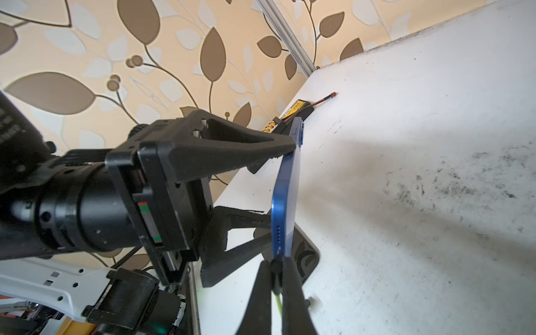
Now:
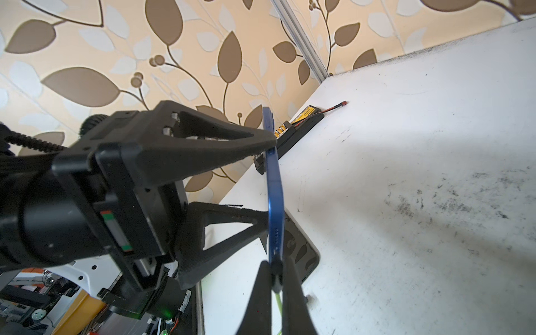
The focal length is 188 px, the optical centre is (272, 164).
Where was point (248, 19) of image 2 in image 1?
[229, 14]
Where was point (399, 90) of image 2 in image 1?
[388, 77]
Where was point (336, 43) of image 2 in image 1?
[321, 34]
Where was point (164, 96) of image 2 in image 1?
[145, 98]
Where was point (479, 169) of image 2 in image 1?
[478, 149]
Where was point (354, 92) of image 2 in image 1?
[343, 83]
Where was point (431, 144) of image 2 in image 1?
[426, 127]
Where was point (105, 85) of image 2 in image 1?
[79, 90]
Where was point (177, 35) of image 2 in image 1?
[154, 33]
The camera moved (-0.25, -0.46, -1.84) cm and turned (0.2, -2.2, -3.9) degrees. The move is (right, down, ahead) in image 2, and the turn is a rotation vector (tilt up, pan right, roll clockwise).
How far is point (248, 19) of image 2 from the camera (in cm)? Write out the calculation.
Match in image 1: (229, 14)
Lens distortion: small, but non-square pixels can throw off triangulation
Estimated depth ≈ 63.9 cm
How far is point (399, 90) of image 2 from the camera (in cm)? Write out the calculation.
Match in image 1: (388, 77)
Lens distortion: small, but non-square pixels can throw off triangulation
Estimated depth ≈ 39.9 cm
